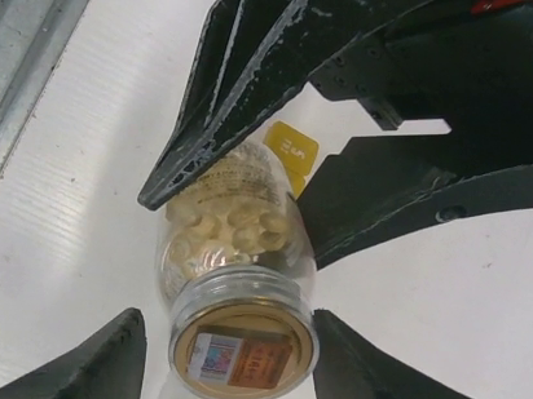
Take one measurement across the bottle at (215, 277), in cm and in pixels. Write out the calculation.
True span: about 4.8 cm
Opposite edges: (160, 285), (313, 263)
Span in the image = sqrt((313 - 160)^2 + (285 - 263)^2) = 155 px
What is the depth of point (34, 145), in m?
0.325
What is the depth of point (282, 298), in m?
0.125
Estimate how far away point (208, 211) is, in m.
0.155
